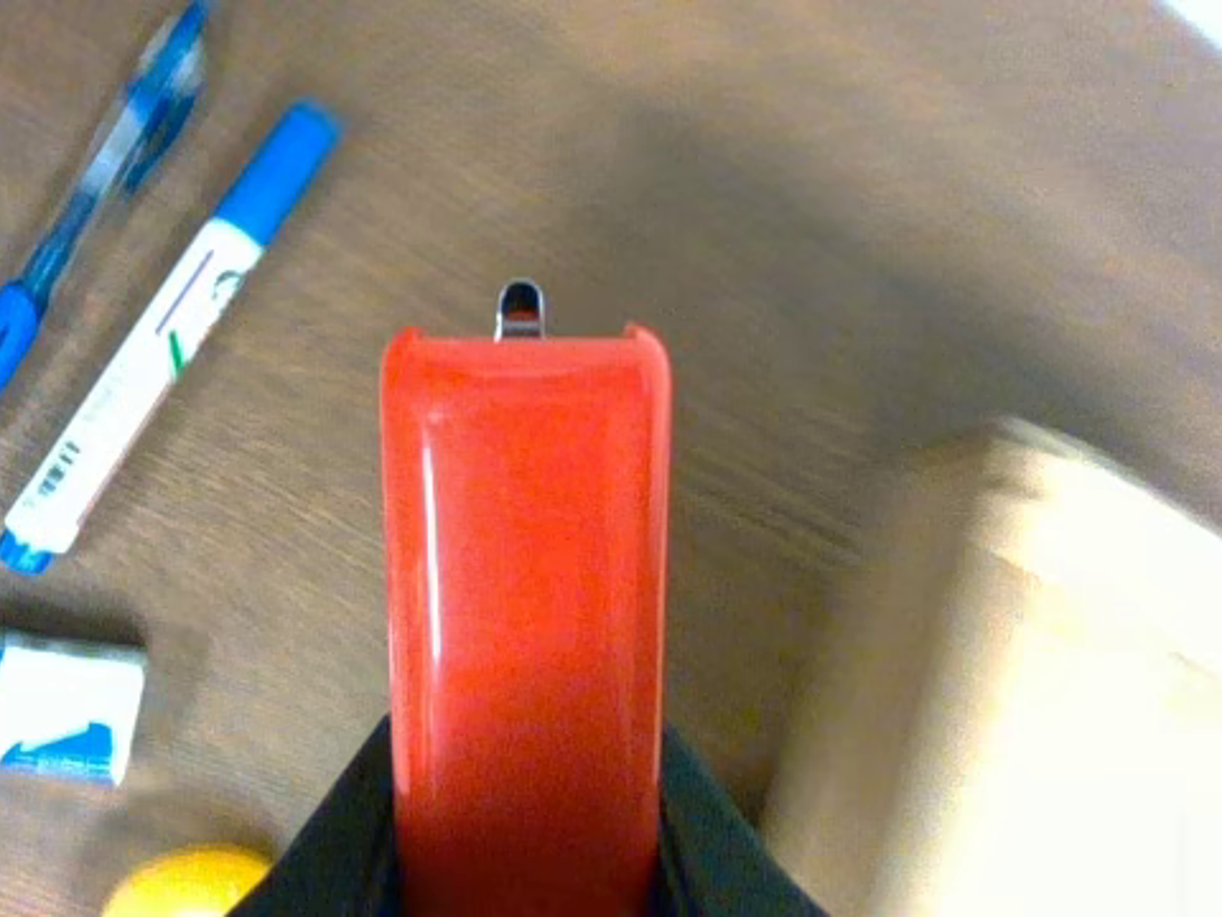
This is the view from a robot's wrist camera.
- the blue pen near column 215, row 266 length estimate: 14 centimetres
